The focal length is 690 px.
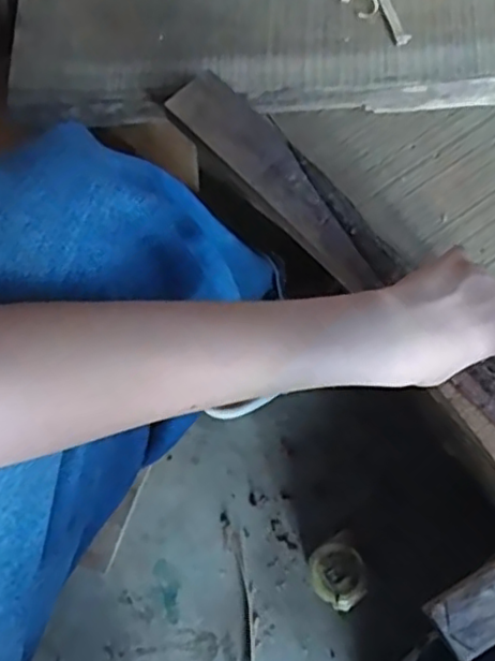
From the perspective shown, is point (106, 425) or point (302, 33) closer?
point (106, 425)

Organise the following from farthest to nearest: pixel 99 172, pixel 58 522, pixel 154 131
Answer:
pixel 154 131 → pixel 58 522 → pixel 99 172

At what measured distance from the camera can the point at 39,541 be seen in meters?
0.36

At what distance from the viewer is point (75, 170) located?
1.075 feet

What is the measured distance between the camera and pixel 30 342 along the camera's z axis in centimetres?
28.8

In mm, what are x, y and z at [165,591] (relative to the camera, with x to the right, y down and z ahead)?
(-88, 279, 774)

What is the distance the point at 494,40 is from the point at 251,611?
60.5 cm

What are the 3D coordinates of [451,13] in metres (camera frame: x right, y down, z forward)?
(0.158, -0.246, 0.517)

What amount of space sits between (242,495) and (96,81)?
18.63 inches

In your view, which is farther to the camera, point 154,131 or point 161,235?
point 154,131

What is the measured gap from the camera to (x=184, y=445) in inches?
31.66

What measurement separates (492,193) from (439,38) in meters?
0.13

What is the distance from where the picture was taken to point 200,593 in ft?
2.53

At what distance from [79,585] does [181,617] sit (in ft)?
0.38

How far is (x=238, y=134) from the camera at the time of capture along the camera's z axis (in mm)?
483

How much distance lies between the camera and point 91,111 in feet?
1.71

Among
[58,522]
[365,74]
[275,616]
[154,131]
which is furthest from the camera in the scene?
[275,616]

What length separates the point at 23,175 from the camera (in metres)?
0.32

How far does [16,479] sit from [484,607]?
290 millimetres

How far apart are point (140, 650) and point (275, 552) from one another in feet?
0.57

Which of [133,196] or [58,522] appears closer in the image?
[133,196]

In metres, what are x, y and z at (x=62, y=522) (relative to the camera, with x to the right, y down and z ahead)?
(-0.099, 0.102, 0.384)

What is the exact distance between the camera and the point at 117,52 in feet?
1.73
